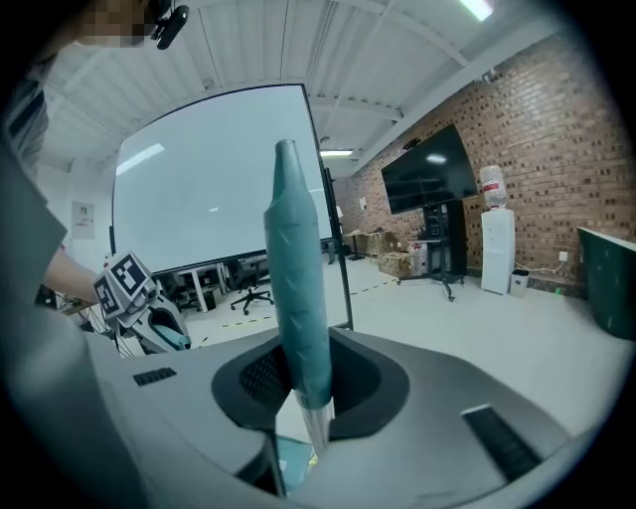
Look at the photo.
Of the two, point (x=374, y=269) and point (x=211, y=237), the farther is point (x=374, y=269).
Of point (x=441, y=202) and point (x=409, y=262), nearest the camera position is point (x=441, y=202).
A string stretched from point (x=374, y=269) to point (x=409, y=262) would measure 0.80 m.
